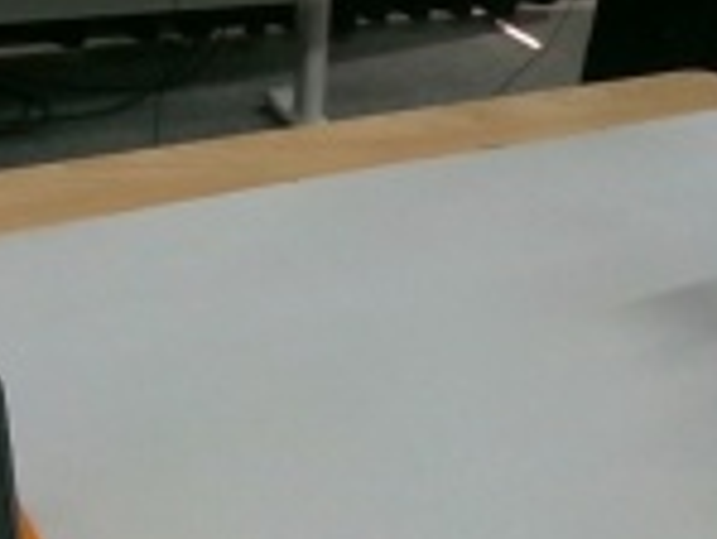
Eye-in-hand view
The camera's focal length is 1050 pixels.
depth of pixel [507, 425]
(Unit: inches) 14.6 inches
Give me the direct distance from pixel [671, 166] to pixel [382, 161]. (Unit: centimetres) 16.1 centimetres
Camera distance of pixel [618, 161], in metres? 0.578 metres
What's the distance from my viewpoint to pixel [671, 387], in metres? 0.398 metres
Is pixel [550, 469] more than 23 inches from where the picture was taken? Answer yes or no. No
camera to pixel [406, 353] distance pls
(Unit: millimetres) 403 millimetres
